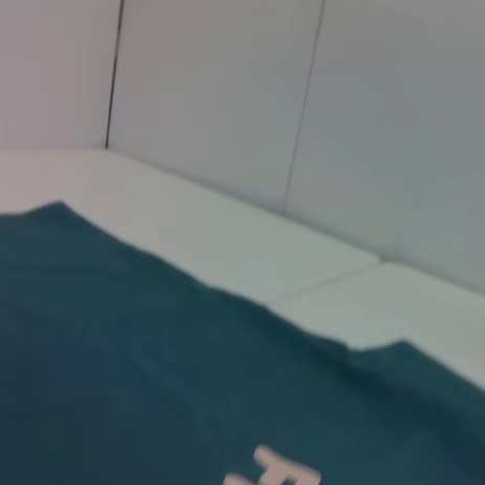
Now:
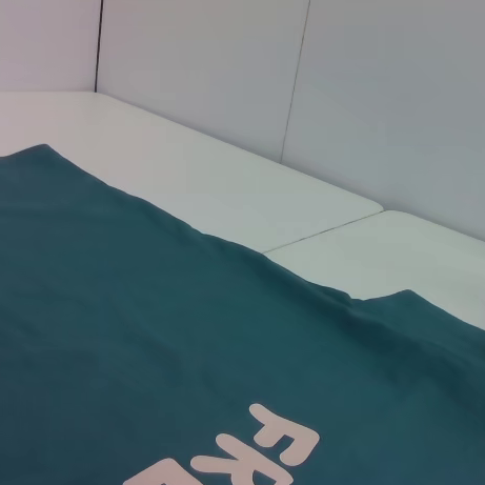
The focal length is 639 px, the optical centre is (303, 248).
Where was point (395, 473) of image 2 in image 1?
out of view
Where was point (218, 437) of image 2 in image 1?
[226, 476]
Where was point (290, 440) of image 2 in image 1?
[294, 480]
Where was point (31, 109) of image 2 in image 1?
[45, 167]
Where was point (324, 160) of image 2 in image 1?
[324, 214]
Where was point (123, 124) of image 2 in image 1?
[133, 180]
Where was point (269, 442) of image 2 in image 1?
[274, 483]
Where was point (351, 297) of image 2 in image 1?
[350, 346]
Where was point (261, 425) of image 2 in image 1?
[266, 467]
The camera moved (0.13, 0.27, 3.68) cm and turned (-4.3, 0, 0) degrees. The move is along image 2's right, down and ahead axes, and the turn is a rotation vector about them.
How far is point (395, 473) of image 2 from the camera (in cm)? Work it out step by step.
Match in image 1: out of view, so can't triangulate
Depth: about 36.1 cm
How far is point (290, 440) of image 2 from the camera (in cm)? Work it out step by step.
Match in image 1: (294, 480)
Lens distortion: small
Without the rotation = (294, 480) rotated by (4.3, 0, 0) degrees = (294, 427)
Parallax in y = 427 - 440 = -13 px
Pixels from centre = 427 - 248 = 179 px
Depth = (focal length * move down - pixels from centre * move ahead) / parallax = (639 * 0.27 - 179 * 3.68) / (-13) = (172.53 - 658.72) / (-13) = -486.19 / (-13) = 37.4 cm
